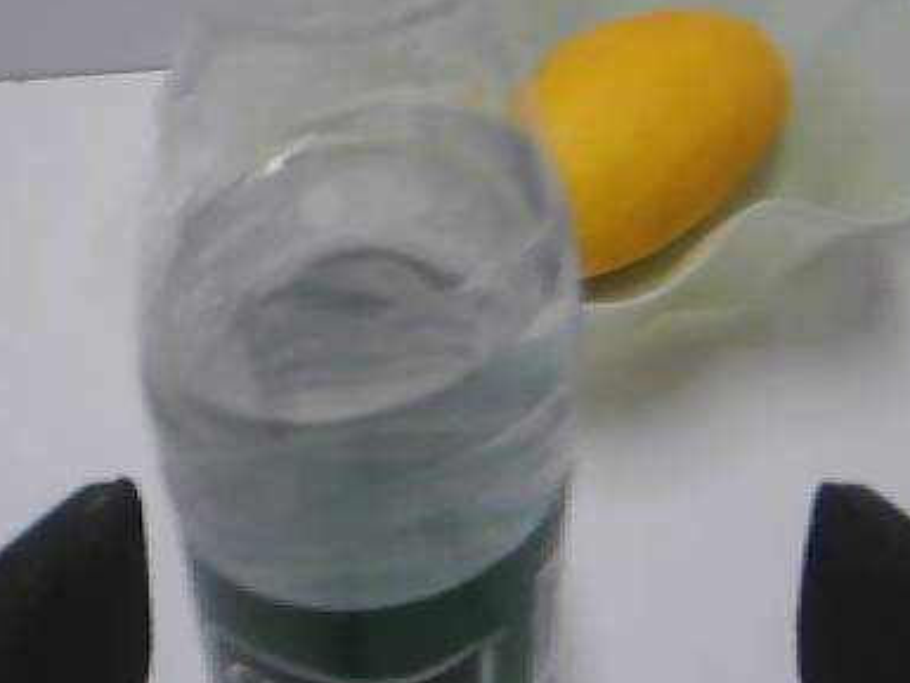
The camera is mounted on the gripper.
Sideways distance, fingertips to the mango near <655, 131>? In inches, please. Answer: right: 2.2
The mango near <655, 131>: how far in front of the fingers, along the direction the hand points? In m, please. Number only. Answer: 0.230
